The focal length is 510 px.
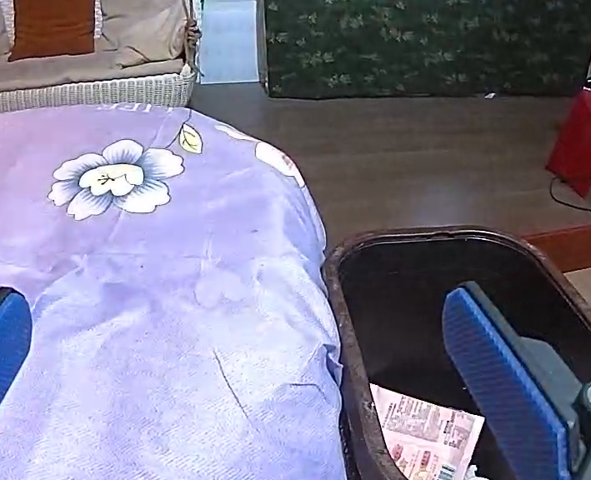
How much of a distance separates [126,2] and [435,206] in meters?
1.387

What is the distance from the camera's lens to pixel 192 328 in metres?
0.287

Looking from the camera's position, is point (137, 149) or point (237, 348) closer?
point (237, 348)

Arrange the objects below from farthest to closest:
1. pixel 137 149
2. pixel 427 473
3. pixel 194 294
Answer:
pixel 137 149 > pixel 427 473 > pixel 194 294

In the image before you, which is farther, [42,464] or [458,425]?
[458,425]

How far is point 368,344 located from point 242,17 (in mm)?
2473

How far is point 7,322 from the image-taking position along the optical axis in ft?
0.340

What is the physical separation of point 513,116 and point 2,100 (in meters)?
2.161

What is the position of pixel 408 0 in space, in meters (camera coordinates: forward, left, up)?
(2.235, -0.573, 1.125)

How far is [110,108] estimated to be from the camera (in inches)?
24.13

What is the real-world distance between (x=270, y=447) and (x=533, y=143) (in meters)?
2.027

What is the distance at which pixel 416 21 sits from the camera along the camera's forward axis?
228.2cm

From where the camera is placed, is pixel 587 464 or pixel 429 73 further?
pixel 429 73

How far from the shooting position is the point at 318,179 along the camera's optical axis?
5.460 ft

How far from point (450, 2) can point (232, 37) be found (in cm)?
118.8

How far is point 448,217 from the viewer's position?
145.6 centimetres

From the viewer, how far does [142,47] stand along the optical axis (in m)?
1.541

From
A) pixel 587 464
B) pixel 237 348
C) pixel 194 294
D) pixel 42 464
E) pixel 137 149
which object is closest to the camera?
pixel 587 464

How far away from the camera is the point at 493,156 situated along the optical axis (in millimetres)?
1838

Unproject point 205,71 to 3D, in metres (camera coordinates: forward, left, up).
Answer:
(2.688, 0.492, 0.927)

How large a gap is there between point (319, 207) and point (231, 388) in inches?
49.81

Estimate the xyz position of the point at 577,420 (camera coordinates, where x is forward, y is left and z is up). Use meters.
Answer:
(0.076, -0.049, -0.033)

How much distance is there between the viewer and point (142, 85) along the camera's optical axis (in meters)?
1.474
